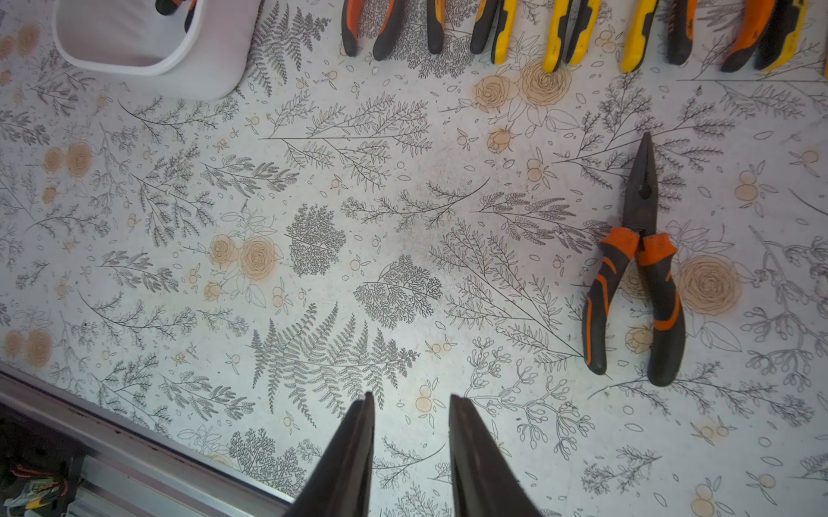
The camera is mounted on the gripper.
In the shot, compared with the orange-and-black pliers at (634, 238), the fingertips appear lower.
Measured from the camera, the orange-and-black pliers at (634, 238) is 202 mm away.
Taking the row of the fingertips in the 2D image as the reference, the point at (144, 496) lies below it.
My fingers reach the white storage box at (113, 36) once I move 295 mm to the left, 139 mm up and 280 mm forward.
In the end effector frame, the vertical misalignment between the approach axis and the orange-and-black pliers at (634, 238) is 7 mm up.
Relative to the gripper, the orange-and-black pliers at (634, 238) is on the right.
